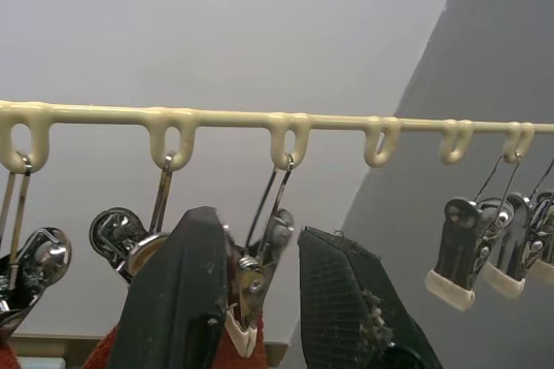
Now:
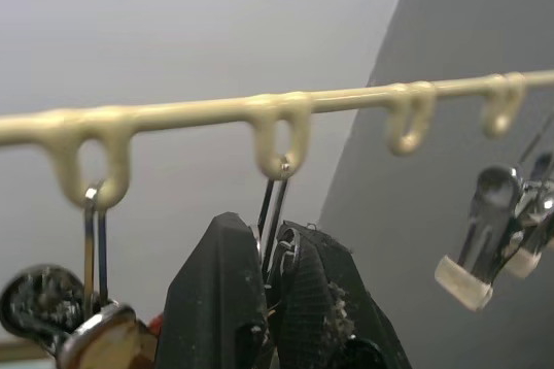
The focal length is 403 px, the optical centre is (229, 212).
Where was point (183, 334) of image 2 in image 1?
on the gripper
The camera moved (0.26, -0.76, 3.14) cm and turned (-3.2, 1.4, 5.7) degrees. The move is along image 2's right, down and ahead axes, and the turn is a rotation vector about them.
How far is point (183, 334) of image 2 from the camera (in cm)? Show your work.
In image 1: it moves with the camera, so can't triangulate
Depth ≈ 6.2 cm
